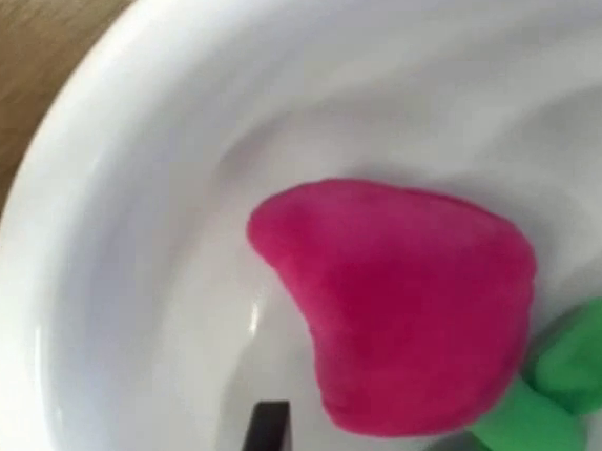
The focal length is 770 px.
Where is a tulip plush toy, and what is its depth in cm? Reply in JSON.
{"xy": [400, 263], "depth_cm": 17.0}
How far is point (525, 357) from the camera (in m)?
0.20
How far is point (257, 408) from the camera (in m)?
0.15
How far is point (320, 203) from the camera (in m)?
0.17
